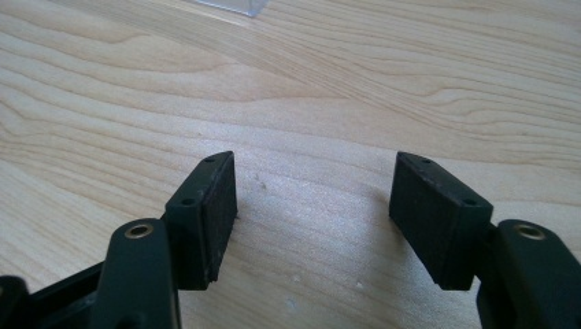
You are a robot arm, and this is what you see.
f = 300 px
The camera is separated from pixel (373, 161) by 4.5 in.
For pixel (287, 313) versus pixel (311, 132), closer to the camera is pixel (287, 313).
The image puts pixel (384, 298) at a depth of 3.6 in.
